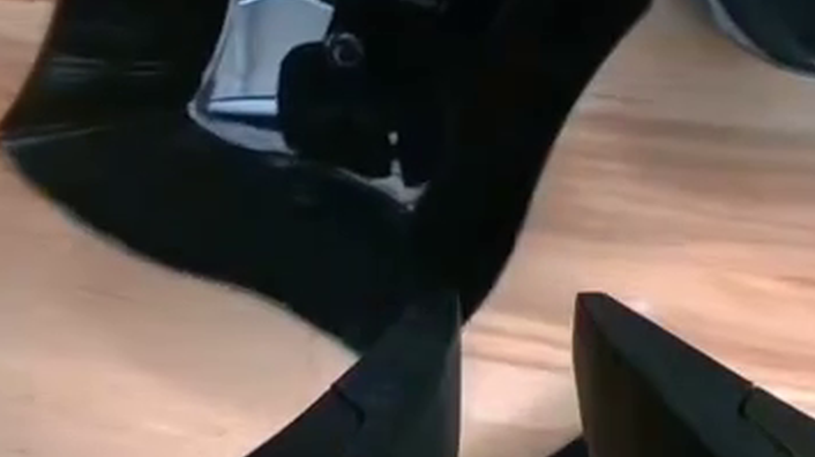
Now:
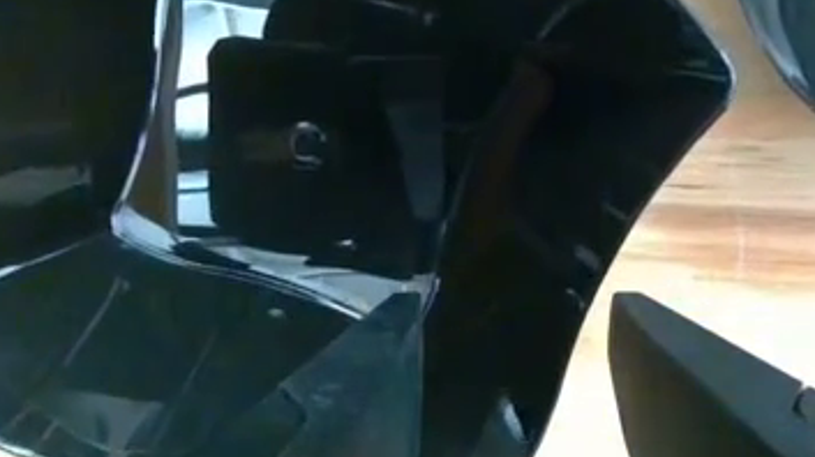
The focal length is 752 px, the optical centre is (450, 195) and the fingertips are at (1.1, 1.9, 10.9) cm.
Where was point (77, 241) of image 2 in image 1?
[163, 115]
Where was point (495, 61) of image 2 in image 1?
out of view
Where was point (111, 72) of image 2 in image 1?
out of view
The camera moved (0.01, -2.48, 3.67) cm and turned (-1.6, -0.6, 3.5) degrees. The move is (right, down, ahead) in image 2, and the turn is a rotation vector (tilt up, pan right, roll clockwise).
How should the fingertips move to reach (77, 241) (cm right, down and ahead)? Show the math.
Match in image 1: (163, 115)
Lens distortion: small
Without the rotation = (163, 115) rotated by (1.6, 0.6, -3.5) degrees = (166, 112)
Shift in y = 112 − 241 = -129 px
Pixels from centre = 112 − 195 = -83 px
Depth = (focal length × move down − pixels from centre × move ahead) / shift = (752 × (-2.48) − (-83) × 3.67) / (-129) = (-1864.96 − (-304.61)) / (-129) = -1560.35 / (-129) = 12.1 cm
Right of the camera = (x − centre x) × depth / focal length = (77 − 450) × 12.1 / 752 = -6.0 cm
Down from the camera = (y − centre y) × depth / focal length = (241 − 195) × 12.1 / 752 = 0.7 cm
Offset = (right, down, depth) − fingertips = (-6.0, 0.7, 12.1) − (1.1, 1.9, 10.9) = (-7.1, -1.2, 1.2) cm
Is that point where the fingertips would close? no
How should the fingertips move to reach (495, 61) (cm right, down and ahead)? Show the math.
Match in image 1: out of view, so can't triangulate
Depth by eye ≈ 10.8 cm
Right of the camera = (x − centre x) × depth / focal length = (495 − 450) × 10.8 / 752 = 0.6 cm
Down from the camera = (y − centre y) × depth / focal length = (61 − 195) × 10.8 / 752 = -1.9 cm
Offset = (right, down, depth) − fingertips = (0.6, -1.9, 10.8) − (1.1, 1.9, 10.9) = (-0.5, -3.8, -0.1) cm
Is that point where the fingertips would close? no
